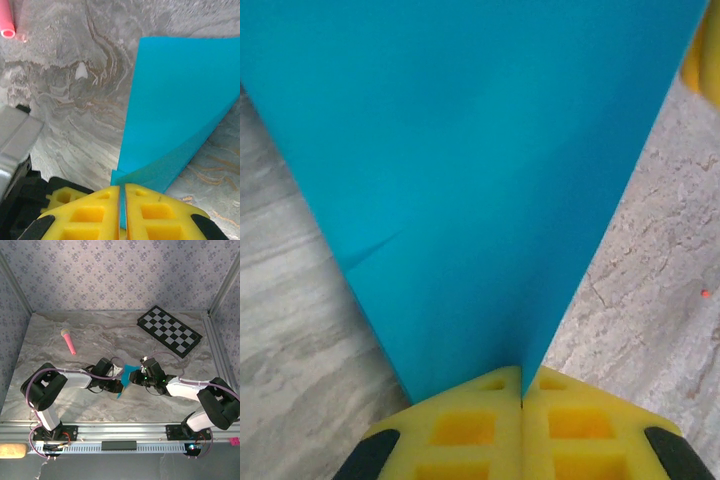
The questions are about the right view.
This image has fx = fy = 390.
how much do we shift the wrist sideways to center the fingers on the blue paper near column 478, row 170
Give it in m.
0.008m left
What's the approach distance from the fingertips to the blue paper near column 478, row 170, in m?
Roughly 0.007m
